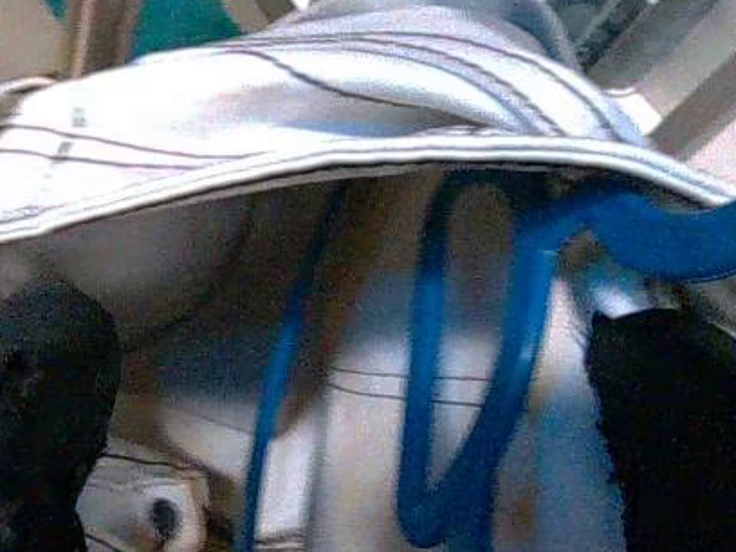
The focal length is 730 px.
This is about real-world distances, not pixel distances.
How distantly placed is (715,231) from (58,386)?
77 millimetres

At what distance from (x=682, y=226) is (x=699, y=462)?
1.07 inches

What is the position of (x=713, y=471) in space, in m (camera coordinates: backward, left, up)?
(-0.078, -0.035, -0.020)

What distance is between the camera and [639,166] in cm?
9.4

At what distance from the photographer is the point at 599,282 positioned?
4.41 inches

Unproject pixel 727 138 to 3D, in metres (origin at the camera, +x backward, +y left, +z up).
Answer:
(-0.859, -0.405, 0.156)

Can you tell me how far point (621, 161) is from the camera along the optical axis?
0.10m

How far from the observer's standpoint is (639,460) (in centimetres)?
8.9

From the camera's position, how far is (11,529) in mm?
63

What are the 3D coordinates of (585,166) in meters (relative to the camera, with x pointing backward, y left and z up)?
(-0.098, -0.028, 0.014)

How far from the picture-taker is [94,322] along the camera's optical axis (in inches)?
3.60

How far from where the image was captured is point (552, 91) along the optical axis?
4.56 inches

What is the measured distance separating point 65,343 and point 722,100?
3.027 feet

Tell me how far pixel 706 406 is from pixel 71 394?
0.07 meters

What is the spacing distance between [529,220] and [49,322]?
7.1cm

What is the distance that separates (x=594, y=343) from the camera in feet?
0.33

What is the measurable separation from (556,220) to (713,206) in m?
0.02

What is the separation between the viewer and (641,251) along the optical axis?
0.320 ft
